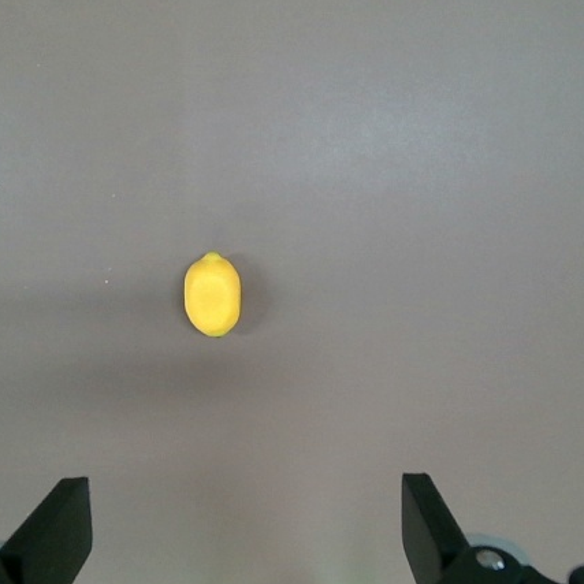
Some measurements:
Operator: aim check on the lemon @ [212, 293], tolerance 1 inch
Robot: Nope.
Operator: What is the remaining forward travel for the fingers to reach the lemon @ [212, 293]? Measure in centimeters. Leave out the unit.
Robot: 39.2
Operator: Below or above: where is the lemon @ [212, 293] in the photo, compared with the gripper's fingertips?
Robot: Above.
